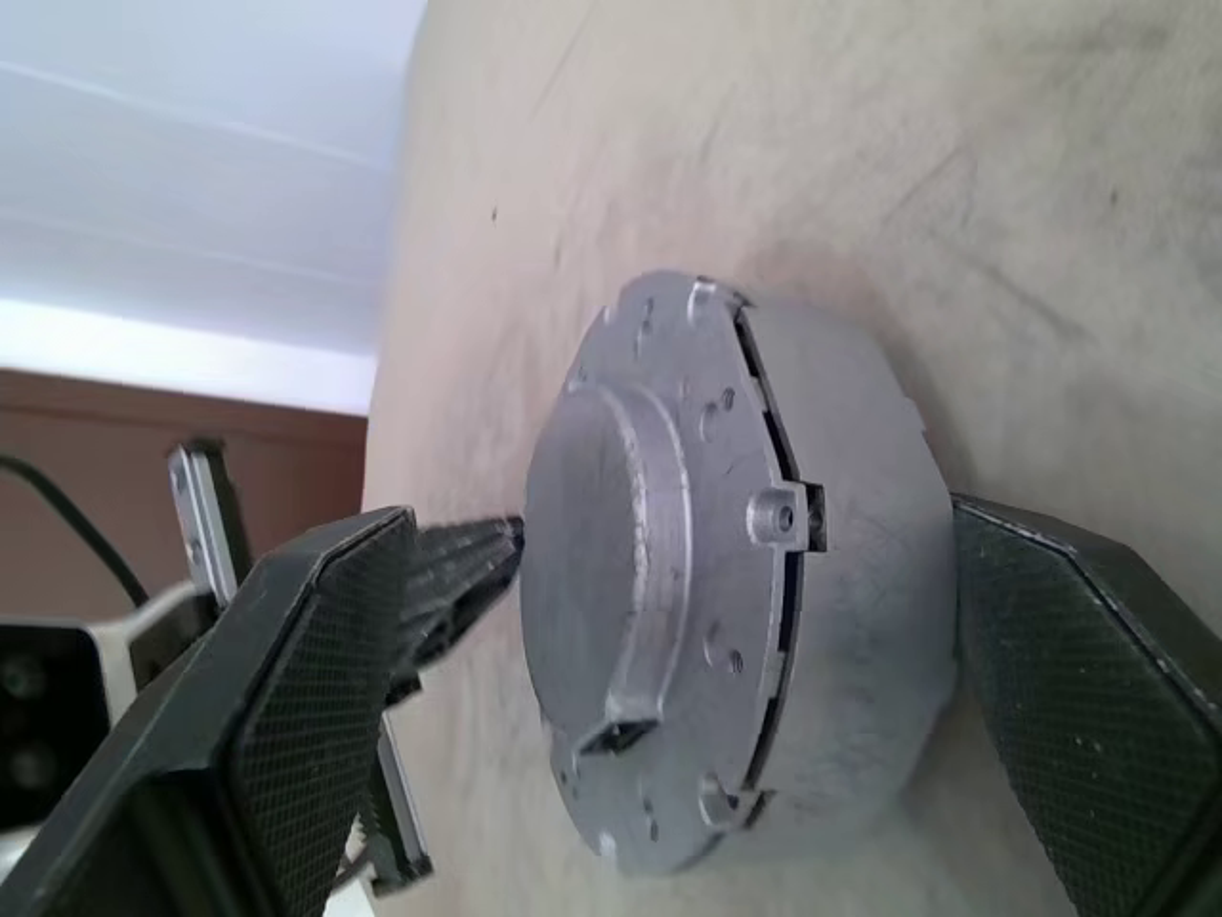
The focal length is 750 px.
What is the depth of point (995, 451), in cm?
10.2
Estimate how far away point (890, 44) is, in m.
0.130
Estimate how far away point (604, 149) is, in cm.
24.0
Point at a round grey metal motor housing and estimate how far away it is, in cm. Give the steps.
Location: (739, 558)
Edges: (737, 293), (737, 851)
Apparent size = 851 - 293 = 558 px
Physical size: about 7.1 cm
Depth = focal length * physical size / apparent size = 750 * 7.1 / 558 = 9.5 cm
